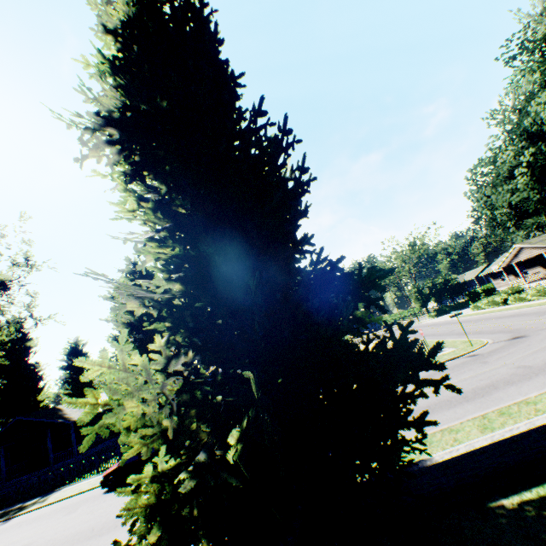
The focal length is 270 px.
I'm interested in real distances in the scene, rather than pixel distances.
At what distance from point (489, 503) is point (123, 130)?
1137cm

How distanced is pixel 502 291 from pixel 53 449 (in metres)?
62.0

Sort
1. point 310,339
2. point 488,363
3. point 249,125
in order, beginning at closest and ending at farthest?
1. point 310,339
2. point 249,125
3. point 488,363

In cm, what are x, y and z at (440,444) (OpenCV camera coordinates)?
(513, 526, 836)

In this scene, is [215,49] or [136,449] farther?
[215,49]

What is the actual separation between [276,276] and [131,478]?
403 cm

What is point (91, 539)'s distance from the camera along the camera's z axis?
420 inches

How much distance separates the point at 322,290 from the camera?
18.9 ft

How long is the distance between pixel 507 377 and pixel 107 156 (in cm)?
1695

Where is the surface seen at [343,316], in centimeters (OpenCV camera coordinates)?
(96, 60, 372)

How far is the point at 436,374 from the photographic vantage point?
52.6 ft

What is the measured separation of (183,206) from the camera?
5.39 meters

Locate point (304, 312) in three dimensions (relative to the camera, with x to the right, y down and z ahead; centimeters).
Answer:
(71, 88, 604)

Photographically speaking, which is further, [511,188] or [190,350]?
[511,188]

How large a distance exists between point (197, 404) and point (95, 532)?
11799 mm

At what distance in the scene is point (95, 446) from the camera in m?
29.7

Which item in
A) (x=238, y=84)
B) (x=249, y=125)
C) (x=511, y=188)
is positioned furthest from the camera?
(x=511, y=188)

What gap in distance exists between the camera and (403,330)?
6.36 m

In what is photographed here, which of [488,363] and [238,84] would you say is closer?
[238,84]

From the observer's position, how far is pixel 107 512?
1284 centimetres

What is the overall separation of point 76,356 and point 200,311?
2125 inches

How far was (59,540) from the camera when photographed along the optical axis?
38.2 ft

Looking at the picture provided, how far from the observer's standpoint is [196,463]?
12.0 feet
